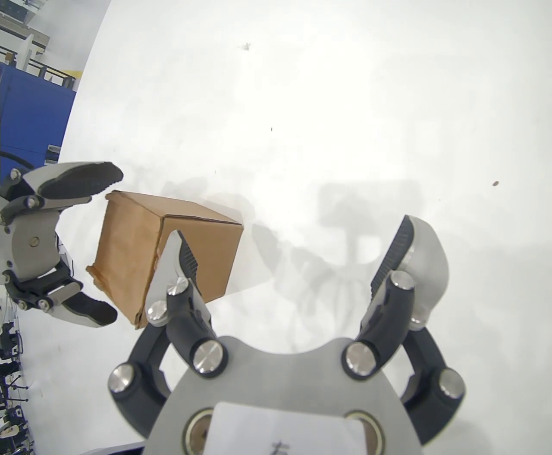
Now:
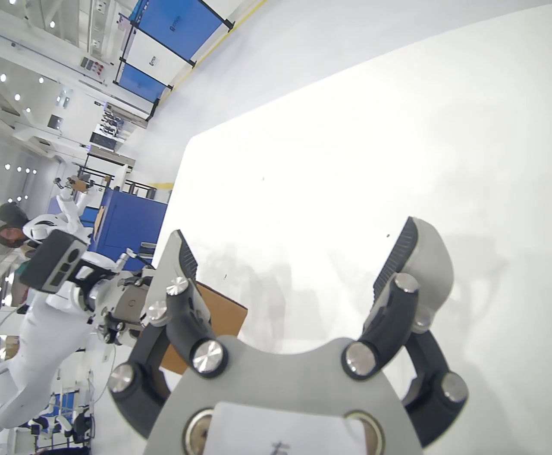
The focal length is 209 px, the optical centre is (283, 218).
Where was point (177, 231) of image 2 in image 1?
moved
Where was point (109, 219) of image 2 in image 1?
[1, 106]
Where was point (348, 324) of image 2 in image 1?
hidden
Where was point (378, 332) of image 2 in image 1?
on the gripper
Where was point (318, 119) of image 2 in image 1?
out of view
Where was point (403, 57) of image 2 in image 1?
out of view
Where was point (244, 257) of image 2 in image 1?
[204, 180]
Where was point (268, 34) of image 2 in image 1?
out of view
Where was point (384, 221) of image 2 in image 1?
[502, 150]
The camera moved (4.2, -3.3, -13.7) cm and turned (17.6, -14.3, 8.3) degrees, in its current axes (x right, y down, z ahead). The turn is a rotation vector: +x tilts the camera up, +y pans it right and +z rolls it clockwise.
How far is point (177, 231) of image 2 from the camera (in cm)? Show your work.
In image 1: it moved, so can't triangulate
Depth by eye: about 10.9 cm
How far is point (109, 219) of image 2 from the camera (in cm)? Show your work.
In image 1: (1, 106)
Lens distortion: too large to triangulate
Depth by eye: about 113.9 cm
